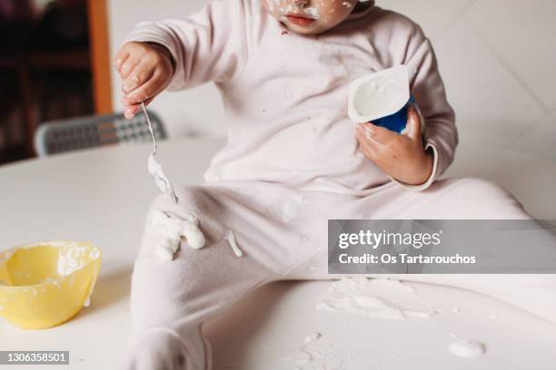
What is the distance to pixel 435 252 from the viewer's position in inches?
26.0

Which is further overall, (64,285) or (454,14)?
(454,14)

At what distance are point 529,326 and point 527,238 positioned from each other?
8cm

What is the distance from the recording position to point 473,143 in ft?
3.79

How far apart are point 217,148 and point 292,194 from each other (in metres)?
0.53

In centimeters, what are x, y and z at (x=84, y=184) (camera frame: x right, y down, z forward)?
(-30, 0, 98)

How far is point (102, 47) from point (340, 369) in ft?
4.17

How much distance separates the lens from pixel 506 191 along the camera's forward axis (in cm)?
64

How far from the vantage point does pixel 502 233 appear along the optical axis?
0.61 meters

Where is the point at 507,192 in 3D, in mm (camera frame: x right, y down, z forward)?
(227, 8, 636)

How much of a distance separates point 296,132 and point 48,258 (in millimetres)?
283

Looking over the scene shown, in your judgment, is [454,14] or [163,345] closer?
[163,345]

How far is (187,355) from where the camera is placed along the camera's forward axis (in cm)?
47

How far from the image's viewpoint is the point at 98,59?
1.58 metres

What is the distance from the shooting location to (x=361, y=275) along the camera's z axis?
645 millimetres

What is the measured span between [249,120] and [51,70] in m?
1.52

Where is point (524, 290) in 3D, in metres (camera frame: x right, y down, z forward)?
(0.22, 0.09, 0.57)

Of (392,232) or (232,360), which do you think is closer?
(232,360)

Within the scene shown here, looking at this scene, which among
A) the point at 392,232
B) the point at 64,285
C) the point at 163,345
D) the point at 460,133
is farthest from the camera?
the point at 460,133

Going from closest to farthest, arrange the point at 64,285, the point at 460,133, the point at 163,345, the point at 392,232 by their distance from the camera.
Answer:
the point at 163,345 < the point at 64,285 < the point at 392,232 < the point at 460,133

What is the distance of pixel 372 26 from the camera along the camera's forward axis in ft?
2.32

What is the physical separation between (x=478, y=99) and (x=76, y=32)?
4.21 feet

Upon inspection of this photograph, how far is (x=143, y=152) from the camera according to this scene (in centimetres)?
114
